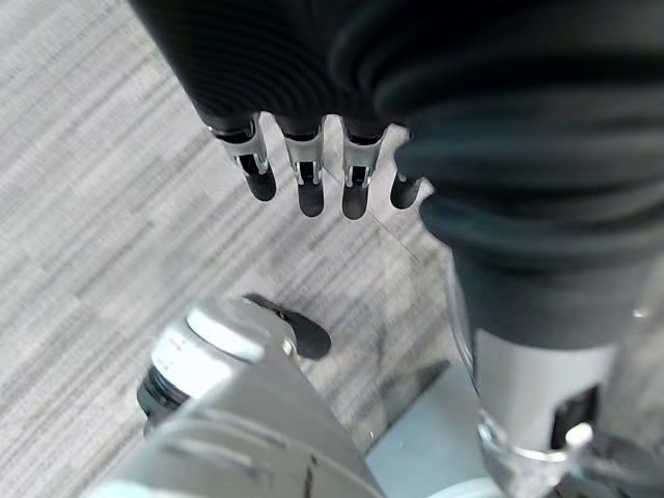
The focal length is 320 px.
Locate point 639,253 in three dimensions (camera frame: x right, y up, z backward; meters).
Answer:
(0.049, 0.002, -0.053)

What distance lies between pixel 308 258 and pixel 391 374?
0.25 metres

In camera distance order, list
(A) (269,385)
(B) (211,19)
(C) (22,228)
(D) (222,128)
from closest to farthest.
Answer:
(B) (211,19) < (D) (222,128) < (A) (269,385) < (C) (22,228)

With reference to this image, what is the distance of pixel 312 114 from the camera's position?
0.09m

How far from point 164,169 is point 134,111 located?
0.337 ft

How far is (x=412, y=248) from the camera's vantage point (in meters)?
0.57

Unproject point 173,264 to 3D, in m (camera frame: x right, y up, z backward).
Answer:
(-0.264, 0.006, -0.519)

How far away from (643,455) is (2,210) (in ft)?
2.53

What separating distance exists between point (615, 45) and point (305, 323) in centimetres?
52.1

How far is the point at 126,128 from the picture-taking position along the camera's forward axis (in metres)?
0.51

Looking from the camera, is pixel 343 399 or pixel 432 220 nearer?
pixel 432 220

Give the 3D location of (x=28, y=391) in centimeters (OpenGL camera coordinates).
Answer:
(-47.0, -18.7, -48.6)

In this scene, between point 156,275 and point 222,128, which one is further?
point 156,275

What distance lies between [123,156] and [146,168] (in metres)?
0.04

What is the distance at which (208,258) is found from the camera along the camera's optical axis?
52.6 cm

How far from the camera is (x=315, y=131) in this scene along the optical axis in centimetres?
13.1

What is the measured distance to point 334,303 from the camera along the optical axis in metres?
0.55

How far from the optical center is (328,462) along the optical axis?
0.17 m

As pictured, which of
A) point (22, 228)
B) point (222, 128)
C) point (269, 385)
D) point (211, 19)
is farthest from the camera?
point (22, 228)

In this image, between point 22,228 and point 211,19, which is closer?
point 211,19

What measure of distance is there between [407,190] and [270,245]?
39.3 cm

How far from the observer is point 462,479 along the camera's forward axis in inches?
14.95

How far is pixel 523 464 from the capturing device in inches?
3.59
